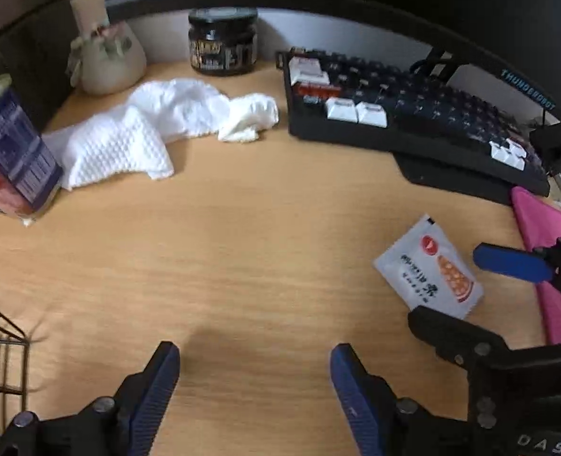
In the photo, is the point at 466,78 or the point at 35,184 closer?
the point at 35,184

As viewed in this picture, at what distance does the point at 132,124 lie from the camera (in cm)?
16.0

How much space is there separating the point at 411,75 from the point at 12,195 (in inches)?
13.44

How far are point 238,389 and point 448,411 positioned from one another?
11.4 centimetres

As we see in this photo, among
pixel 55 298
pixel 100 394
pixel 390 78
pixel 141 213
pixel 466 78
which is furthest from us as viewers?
pixel 466 78

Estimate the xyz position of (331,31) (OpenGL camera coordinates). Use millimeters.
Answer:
(59, 213, -260)

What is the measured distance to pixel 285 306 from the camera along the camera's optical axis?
0.451ft

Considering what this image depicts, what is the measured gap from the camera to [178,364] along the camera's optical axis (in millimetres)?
106

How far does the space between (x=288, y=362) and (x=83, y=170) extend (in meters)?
0.161

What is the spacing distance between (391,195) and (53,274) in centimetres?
21.7

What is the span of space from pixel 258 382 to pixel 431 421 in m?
0.078

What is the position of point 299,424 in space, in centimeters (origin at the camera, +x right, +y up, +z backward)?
(1.1, -8.5, -10.7)

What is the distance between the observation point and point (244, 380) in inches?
4.55

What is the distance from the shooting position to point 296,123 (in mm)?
193

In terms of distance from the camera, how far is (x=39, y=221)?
5.74 inches

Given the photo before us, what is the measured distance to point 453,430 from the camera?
6.0 cm

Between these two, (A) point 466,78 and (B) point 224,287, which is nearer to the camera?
(B) point 224,287

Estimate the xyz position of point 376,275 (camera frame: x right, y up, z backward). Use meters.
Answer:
(0.053, -0.025, -0.153)

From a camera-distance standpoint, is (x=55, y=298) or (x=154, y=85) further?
(x=154, y=85)

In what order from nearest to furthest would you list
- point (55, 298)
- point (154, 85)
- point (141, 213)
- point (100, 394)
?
point (100, 394)
point (55, 298)
point (141, 213)
point (154, 85)

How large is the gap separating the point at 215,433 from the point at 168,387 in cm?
3.3

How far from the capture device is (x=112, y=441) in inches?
2.05

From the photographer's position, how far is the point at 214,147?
192mm
